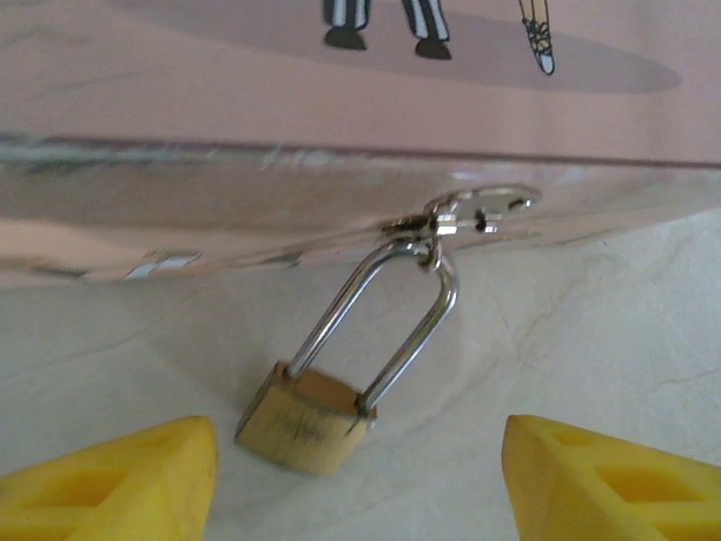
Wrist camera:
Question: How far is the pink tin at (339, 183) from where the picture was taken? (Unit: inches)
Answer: Looks like 2.6 in.

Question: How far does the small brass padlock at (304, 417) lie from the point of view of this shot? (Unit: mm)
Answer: Roughly 116 mm.

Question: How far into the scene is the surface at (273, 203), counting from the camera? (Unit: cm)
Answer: 7.2 cm from the camera.

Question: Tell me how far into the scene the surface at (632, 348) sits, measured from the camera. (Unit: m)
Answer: Close to 0.195 m.

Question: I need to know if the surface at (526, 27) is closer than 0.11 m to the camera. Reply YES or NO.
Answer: YES

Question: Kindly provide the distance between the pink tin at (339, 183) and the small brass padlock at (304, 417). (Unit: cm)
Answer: Best guess: 7.1 cm.

